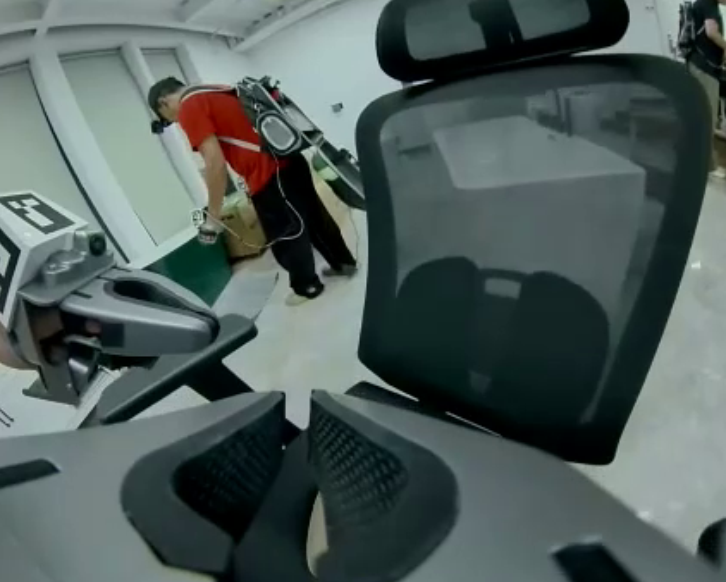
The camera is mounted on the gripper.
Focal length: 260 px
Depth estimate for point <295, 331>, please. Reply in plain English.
Estimated at 1.50 m.

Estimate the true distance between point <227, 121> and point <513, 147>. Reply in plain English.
My estimate is 1.12 m.

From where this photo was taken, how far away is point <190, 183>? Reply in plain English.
Around 2.39 m.

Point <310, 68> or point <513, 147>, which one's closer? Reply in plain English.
Looks like point <513, 147>.

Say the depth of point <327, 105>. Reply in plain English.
About 3.43 m from the camera.

